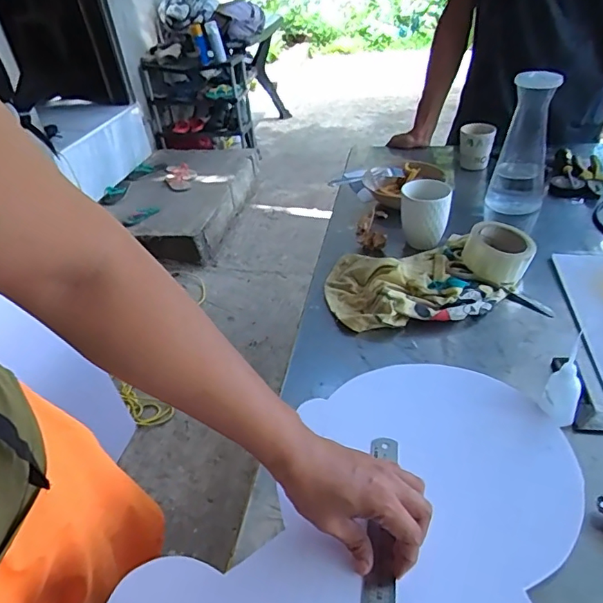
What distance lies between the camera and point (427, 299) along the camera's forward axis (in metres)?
0.740

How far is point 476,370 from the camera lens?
63.7cm

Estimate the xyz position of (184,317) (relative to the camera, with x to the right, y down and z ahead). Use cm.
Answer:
(-8.7, 1.2, 37.1)

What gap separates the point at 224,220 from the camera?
8.264 feet

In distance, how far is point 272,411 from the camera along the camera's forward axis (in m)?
0.420

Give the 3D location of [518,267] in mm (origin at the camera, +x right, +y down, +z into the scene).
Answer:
(336, -52, 770)

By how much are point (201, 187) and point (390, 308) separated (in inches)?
86.36

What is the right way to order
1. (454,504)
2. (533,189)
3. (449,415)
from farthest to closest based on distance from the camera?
(533,189), (449,415), (454,504)

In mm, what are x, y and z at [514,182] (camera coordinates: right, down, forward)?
(434, -243, 1013)

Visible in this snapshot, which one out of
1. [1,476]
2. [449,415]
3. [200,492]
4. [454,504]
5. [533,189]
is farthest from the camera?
[200,492]

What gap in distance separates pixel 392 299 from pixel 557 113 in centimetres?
77.3

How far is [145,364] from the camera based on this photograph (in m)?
0.375

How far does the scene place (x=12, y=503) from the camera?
1.459ft

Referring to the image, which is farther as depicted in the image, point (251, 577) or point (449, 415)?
point (449, 415)

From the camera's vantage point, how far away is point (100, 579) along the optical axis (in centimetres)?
58.4

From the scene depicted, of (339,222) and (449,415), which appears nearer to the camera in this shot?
(449,415)

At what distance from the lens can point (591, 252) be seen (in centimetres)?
86.0

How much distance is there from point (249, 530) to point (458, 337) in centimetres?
39.3

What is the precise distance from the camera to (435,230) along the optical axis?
2.855 ft

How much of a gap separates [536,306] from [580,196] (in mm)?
411

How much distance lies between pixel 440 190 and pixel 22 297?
0.705 m

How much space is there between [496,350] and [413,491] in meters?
0.310

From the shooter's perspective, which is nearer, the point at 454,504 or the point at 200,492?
the point at 454,504
